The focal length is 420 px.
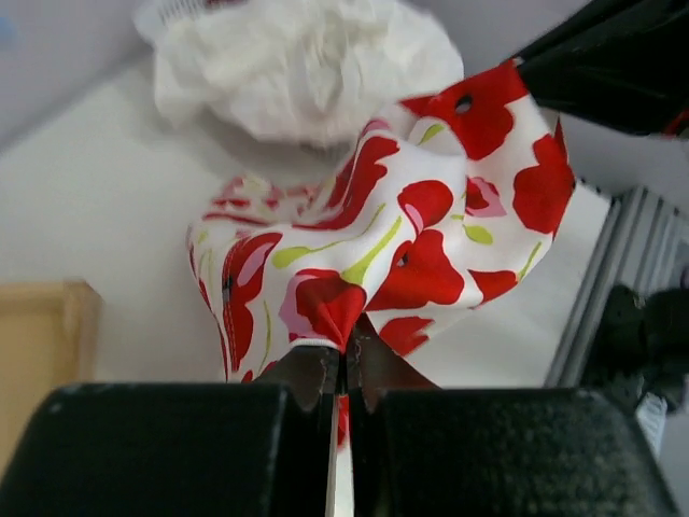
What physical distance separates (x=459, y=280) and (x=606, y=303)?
534 millimetres

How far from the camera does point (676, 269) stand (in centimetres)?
63.7

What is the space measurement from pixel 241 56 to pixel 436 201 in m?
0.392

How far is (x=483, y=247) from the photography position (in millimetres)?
184

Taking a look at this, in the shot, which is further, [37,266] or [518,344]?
[518,344]

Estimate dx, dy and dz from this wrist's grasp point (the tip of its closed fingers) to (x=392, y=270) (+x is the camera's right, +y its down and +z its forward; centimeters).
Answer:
(2.0, -1.4, 0.0)

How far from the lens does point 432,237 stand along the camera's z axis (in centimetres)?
16.6

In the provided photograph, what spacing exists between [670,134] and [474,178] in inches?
4.09

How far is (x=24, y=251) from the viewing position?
461 mm

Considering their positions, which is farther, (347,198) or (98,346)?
(98,346)

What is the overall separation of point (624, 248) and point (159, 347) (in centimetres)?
66.4

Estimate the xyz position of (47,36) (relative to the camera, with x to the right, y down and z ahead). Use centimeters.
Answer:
(-33.1, -25.4, 47.3)

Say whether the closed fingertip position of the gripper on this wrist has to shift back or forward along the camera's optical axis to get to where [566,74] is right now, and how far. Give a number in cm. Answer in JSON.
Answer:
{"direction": "forward", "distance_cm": 6.2}

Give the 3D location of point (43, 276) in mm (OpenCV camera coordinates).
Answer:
(-324, 16, 455)

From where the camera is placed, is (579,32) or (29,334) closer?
(579,32)

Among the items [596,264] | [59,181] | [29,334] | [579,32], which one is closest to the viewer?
[579,32]

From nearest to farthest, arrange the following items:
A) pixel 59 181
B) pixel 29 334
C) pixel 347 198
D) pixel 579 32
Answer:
pixel 347 198
pixel 579 32
pixel 29 334
pixel 59 181

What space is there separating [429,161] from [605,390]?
1.618ft

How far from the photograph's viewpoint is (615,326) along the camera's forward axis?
1.809 ft

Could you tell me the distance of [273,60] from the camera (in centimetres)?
45.9

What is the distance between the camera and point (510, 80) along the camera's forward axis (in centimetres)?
20.7

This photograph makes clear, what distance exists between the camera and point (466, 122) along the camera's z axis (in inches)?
8.48

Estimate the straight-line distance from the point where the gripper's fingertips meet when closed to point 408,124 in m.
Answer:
0.112

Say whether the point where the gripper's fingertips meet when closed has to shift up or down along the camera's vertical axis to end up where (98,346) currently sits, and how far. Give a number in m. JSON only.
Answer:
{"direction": "down", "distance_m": 0.070}

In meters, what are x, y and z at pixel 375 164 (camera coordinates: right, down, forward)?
(0.013, -0.038, 0.164)

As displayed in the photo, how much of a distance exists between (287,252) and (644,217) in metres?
0.737

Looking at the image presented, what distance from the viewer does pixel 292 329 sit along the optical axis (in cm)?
12.0
